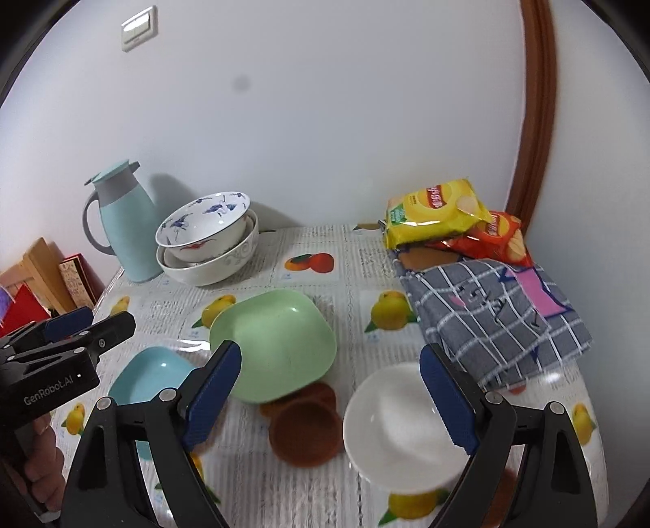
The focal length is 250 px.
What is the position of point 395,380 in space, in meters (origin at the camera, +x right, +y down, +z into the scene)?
(0.061, 0.096, 0.214)

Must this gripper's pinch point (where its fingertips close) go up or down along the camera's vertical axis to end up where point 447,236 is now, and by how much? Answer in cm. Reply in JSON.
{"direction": "up", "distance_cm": 10.3}

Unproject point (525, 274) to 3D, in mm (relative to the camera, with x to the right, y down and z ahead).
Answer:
(304, -4, 305)

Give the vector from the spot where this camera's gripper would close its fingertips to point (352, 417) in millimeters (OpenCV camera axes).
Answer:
(18, 81, 57)

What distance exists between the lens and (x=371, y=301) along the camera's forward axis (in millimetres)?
348

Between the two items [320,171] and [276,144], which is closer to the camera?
[276,144]

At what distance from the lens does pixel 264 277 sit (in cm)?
39.4

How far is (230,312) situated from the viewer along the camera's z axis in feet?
1.01

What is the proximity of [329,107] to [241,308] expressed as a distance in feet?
1.19

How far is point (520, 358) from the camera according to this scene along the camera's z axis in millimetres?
221

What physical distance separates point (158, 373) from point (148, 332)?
0.317ft

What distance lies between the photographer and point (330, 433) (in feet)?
0.67

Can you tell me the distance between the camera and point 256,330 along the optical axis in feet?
1.05

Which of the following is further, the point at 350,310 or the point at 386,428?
the point at 350,310

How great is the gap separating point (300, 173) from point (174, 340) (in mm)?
365

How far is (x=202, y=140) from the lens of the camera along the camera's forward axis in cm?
38.1

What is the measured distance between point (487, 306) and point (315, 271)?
266mm

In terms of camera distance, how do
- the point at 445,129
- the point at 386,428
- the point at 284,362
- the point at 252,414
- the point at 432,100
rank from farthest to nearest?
the point at 445,129 > the point at 432,100 > the point at 284,362 > the point at 252,414 > the point at 386,428

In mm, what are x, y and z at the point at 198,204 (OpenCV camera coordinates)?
(-260, -144, 433)

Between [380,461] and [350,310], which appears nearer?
[380,461]

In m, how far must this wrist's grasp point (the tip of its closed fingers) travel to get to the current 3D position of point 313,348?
0.18

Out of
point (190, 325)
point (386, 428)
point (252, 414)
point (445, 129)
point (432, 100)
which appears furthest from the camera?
point (445, 129)

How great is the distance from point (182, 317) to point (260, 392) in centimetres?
18.6

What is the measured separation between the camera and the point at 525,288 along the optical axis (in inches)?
11.23

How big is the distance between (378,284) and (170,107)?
1.661 feet

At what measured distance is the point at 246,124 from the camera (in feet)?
1.22

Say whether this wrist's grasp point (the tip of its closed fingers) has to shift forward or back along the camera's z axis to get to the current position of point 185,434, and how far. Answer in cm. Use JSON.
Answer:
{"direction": "back", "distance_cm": 7.6}
